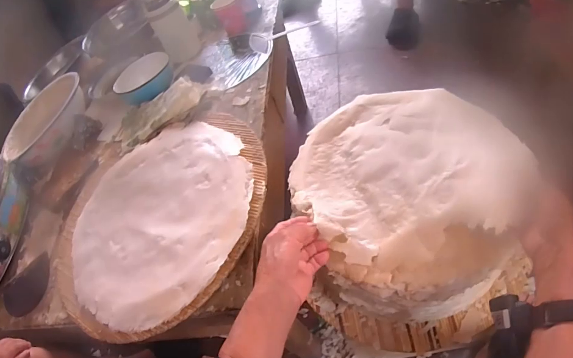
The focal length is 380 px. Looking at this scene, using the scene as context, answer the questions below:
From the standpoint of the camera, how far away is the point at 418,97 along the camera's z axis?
0.580 metres

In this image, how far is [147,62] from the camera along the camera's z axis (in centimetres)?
74.4

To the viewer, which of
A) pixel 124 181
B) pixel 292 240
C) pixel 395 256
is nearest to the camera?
pixel 292 240

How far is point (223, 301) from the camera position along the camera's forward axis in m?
0.456

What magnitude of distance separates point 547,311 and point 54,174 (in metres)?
0.915

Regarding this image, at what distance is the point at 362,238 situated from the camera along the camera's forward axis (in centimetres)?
47.6

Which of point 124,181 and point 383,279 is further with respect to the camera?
point 124,181

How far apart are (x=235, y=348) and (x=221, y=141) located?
0.340 metres

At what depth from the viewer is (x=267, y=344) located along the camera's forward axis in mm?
352

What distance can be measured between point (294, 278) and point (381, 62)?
1.185 meters

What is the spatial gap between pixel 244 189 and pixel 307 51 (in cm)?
118.5

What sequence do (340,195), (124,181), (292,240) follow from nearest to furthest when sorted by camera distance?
(292,240)
(340,195)
(124,181)

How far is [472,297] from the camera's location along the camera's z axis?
1.734ft

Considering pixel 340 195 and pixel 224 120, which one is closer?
pixel 340 195

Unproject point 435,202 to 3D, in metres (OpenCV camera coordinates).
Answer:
(0.189, 0.027, 0.451)

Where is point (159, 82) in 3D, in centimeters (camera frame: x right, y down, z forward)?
(-27.5, -21.3, 75.1)

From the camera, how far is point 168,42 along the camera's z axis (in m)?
0.776

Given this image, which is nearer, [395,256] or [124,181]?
[395,256]

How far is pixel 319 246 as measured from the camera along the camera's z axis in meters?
0.483

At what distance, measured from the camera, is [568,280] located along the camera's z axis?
28.7cm

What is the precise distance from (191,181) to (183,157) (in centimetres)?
5.9

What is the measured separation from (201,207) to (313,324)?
47.5cm

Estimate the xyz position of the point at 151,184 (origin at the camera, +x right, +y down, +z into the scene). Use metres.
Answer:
(-0.219, 0.001, 0.577)
